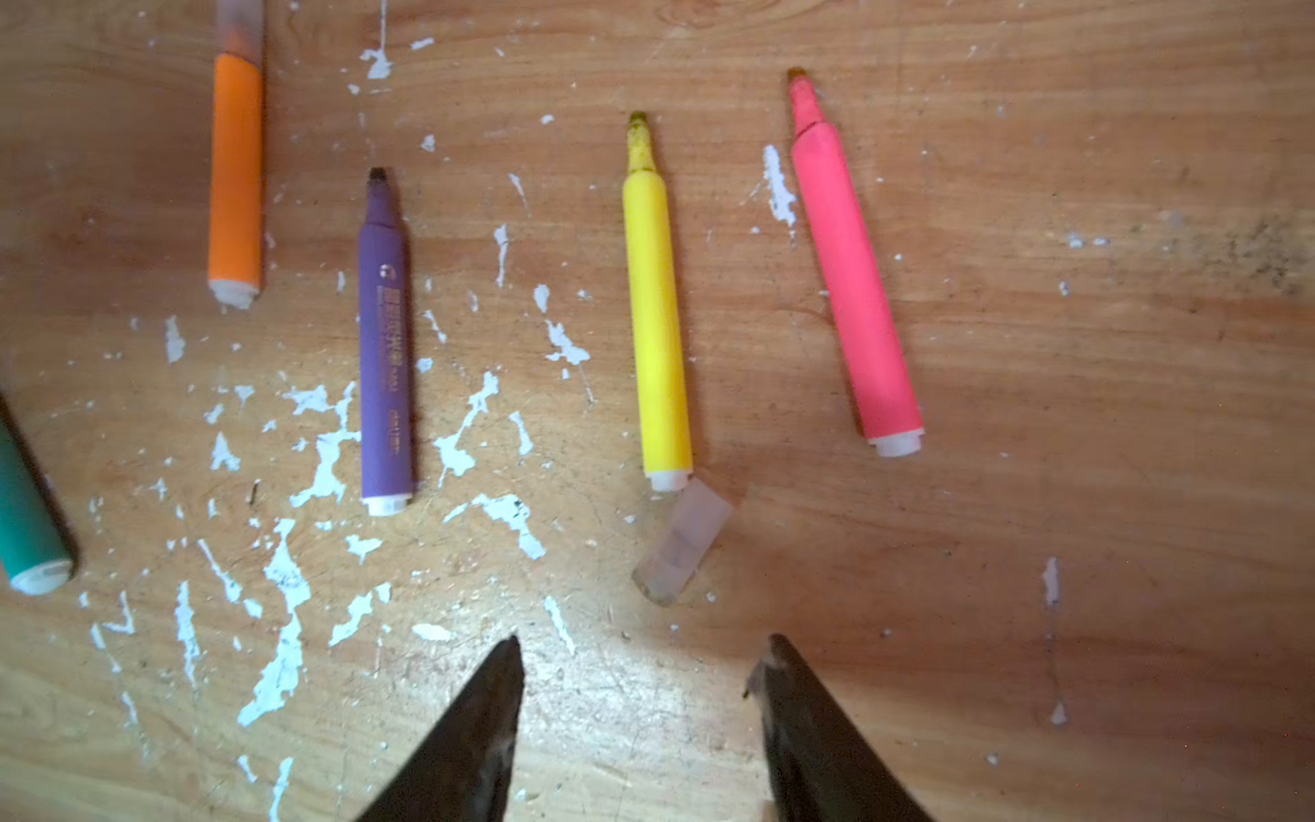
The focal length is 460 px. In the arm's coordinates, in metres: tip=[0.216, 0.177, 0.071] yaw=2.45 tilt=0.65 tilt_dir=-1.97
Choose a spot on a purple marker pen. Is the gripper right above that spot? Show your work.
Purple marker pen: at (385, 369)
Spot straight below the gripper: (673, 591)
Error right in the picture ≈ -0.099 m
Error up in the picture ≈ 0.070 m
Picture right, in the arm's axes = (cos(yaw), sin(yaw)) = (cos(2.45), sin(2.45)) = (-0.770, 0.638)
Picture up, in the arm's axes = (-sin(yaw), cos(yaw)) = (-0.638, -0.770)
Move = error right × picture right + error up × picture up = -0.099 × (-0.770, 0.638) + 0.070 × (-0.638, -0.770) = (0.032, -0.117) m
Target = tip + move = (0.216, 0.177) + (0.032, -0.117) = (0.248, 0.060) m
Distance to move = √(0.032² + (-0.117)²) = 0.121 m
Lined up (within 0.02 m)? 0.121 ≥ 0.02, so no
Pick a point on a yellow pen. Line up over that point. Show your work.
Yellow pen: at (659, 364)
Spot straight below the gripper: (673, 591)
Error right in the picture ≈ -0.001 m
Error up in the picture ≈ 0.067 m
Picture right, in the arm's axes = (cos(yaw), sin(yaw)) = (cos(2.45), sin(2.45)) = (-0.770, 0.638)
Picture up, in the arm's axes = (-sin(yaw), cos(yaw)) = (-0.638, -0.770)
Move = error right × picture right + error up × picture up = -0.001 × (-0.770, 0.638) + 0.067 × (-0.638, -0.770) = (-0.042, -0.052) m
Target = tip + move = (0.216, 0.177) + (-0.042, -0.052) = (0.174, 0.125) m
Distance to move = √((-0.042)² + (-0.052)²) = 0.067 m
Lined up to begin with (within 0.02 m)? 0.067 ≥ 0.02, so no
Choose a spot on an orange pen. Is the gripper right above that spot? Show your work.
Orange pen: at (240, 83)
Spot straight below the gripper: (673, 591)
Error right in the picture ≈ -0.177 m
Error up in the picture ≈ 0.187 m
Picture right, in the arm's axes = (cos(yaw), sin(yaw)) = (cos(2.45), sin(2.45)) = (-0.770, 0.638)
Picture up, in the arm's axes = (-sin(yaw), cos(yaw)) = (-0.638, -0.770)
Move = error right × picture right + error up × picture up = -0.177 × (-0.770, 0.638) + 0.187 × (-0.638, -0.770) = (0.017, -0.257) m
Target = tip + move = (0.216, 0.177) + (0.017, -0.257) = (0.233, -0.080) m
Distance to move = √(0.017² + (-0.257)²) = 0.258 m
Lined up (within 0.02 m)? 0.258 ≥ 0.02, so no
